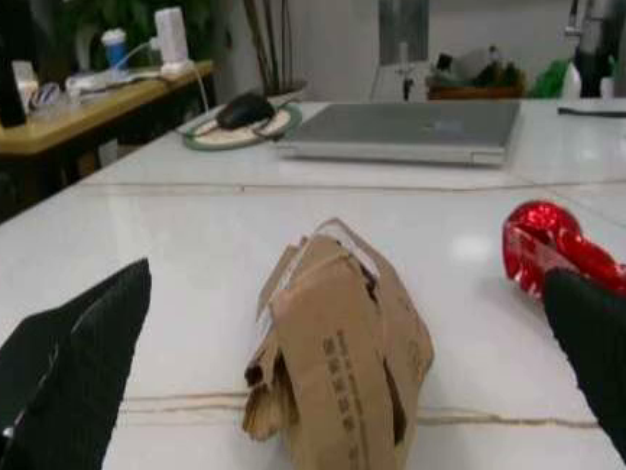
Distance from camera: which is greater, the surface at (623,188) or the surface at (333,381)? Return JSON.
Answer: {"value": "surface at (623,188)"}
Find a torn cardboard box. Give the pixel, then the depth in millimeters. Return JSON.
Answer: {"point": [339, 366], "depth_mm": 181}
